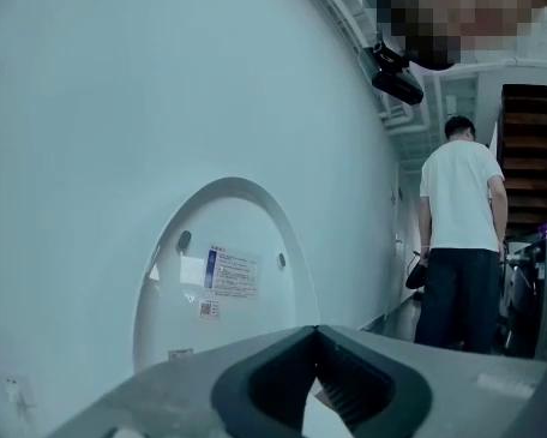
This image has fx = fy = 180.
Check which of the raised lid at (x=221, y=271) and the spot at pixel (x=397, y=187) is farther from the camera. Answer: spot at pixel (x=397, y=187)
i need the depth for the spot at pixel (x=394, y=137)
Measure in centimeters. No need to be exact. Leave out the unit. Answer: 207
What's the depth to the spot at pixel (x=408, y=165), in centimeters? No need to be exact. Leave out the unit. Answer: 245
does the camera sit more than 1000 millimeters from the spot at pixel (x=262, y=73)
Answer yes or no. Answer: no
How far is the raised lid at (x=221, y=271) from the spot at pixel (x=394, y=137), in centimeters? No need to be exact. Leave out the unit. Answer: 275
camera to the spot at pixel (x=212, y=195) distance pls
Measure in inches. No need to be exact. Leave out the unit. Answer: 16
